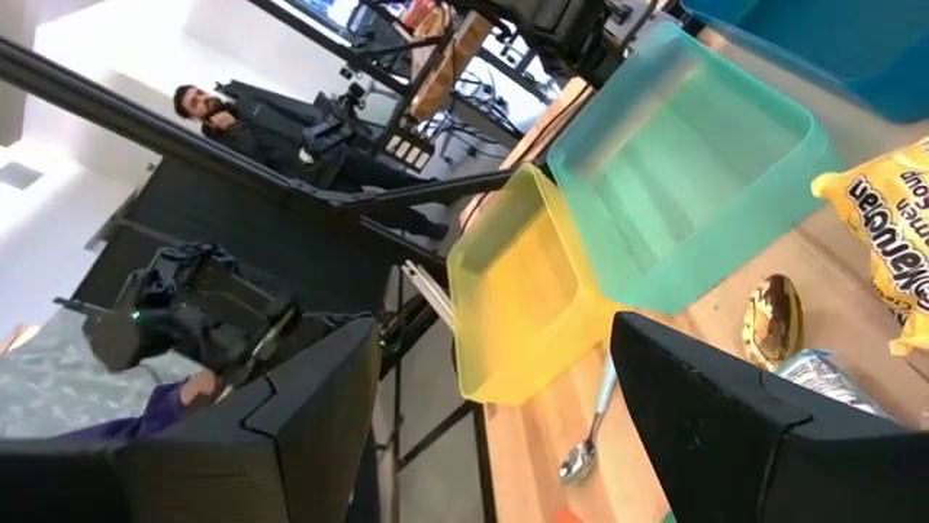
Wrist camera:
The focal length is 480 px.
Query: The packet at (876, 193): how far in front of the fingers, along the direction the hand points?
Result: Around 16.7cm forward.
Query: Tell me how to nudge the arm so it's aiming right at the spoon.
Result: The move is 9.2cm right and 25.8cm down.
Query: How far in the gripper's pointing direction does the spoon lie beyond the fingertips?
Result: 23.0cm ahead.
Query: Say whether the arm needs to shift left or right to align with the packet at (876, 193).
Result: It's right for the packet at (876, 193).
